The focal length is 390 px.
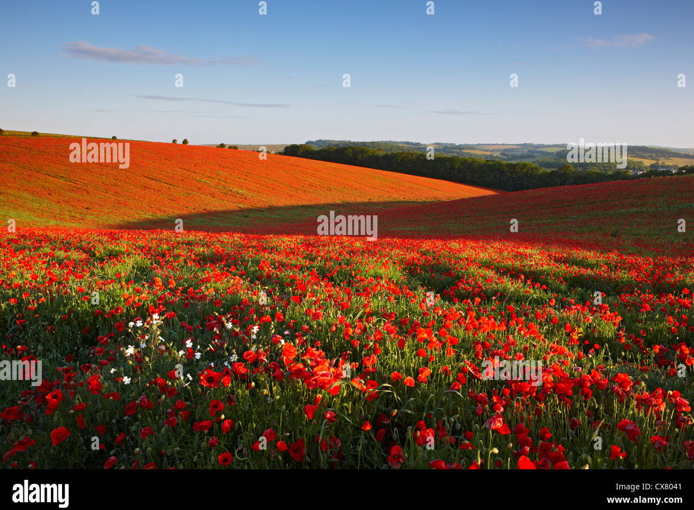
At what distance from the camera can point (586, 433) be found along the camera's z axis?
2482 mm

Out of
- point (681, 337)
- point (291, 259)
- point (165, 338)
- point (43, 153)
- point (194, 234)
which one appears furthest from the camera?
point (43, 153)

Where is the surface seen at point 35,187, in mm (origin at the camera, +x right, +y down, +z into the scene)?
(-31087, -6719, 39165)

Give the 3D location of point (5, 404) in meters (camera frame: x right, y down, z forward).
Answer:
(-2.78, 1.22, 3.21)

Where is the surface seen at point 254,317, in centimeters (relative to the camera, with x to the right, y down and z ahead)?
(-98, 66, 415)

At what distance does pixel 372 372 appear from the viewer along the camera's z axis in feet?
10.1

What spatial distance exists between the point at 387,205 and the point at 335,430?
161 feet

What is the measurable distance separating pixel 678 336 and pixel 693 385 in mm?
2085

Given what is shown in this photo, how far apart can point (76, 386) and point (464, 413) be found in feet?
9.68

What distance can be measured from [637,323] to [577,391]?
3.37 metres

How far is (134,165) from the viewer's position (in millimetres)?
53405

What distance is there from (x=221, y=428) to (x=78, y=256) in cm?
799

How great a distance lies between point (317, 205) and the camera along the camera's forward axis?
47898 mm

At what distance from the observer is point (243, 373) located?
9.07 ft

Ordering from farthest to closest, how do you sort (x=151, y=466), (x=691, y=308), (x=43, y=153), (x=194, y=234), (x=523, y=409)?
1. (x=43, y=153)
2. (x=194, y=234)
3. (x=691, y=308)
4. (x=523, y=409)
5. (x=151, y=466)

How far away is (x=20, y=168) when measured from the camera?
148 feet

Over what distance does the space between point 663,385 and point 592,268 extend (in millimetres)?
7861

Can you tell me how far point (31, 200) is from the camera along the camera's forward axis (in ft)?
116

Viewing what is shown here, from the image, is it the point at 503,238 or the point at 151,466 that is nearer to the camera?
the point at 151,466

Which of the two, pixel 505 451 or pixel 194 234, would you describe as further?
pixel 194 234

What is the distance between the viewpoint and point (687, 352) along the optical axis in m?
3.65

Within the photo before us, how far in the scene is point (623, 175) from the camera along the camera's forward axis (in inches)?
2723

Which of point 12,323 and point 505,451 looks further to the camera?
point 12,323
